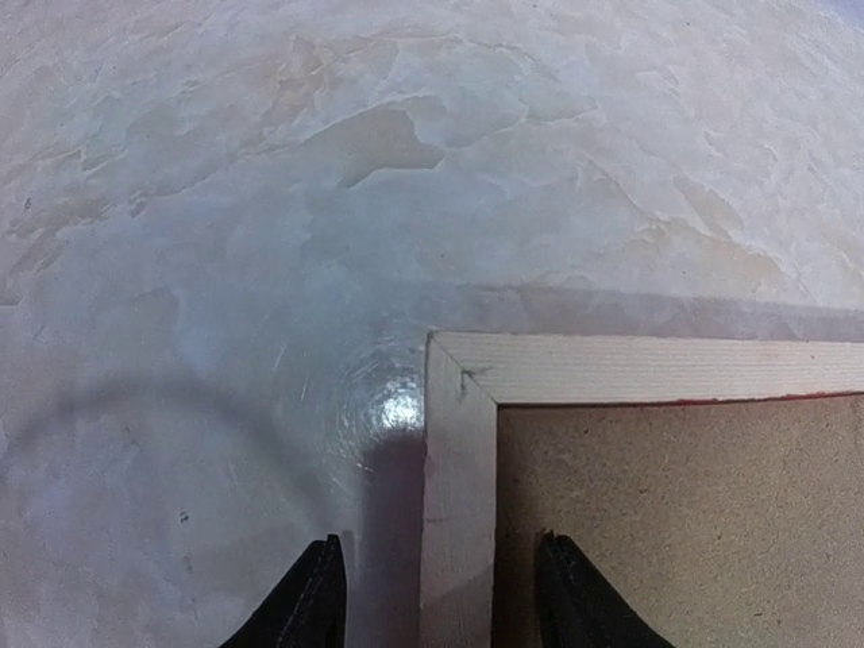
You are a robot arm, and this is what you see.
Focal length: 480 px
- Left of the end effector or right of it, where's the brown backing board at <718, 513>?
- Right
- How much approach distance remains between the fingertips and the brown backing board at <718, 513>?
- 0.7 cm
